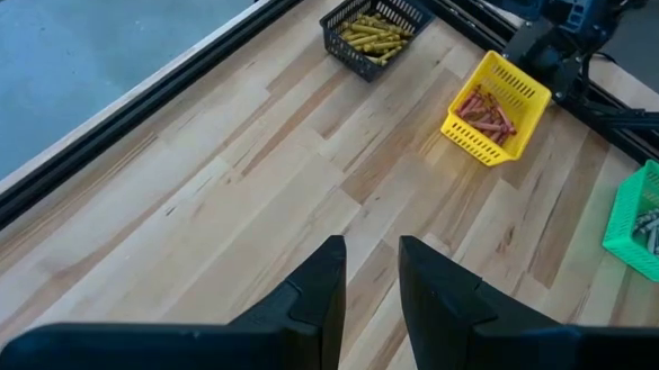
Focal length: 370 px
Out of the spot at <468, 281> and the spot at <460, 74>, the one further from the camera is the spot at <460, 74>.
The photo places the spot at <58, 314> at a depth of 36.1 cm.
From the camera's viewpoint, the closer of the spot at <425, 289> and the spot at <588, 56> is the spot at <425, 289>.
